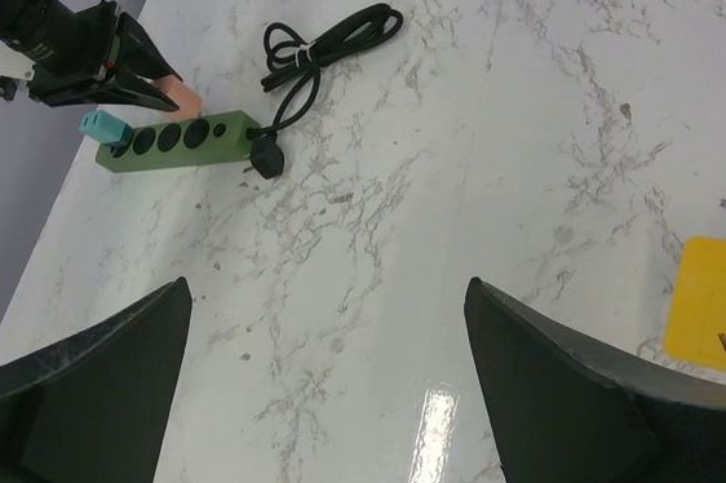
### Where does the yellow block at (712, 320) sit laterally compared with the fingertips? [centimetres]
right 17.6 centimetres

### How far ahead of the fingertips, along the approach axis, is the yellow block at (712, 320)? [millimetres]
32 millimetres

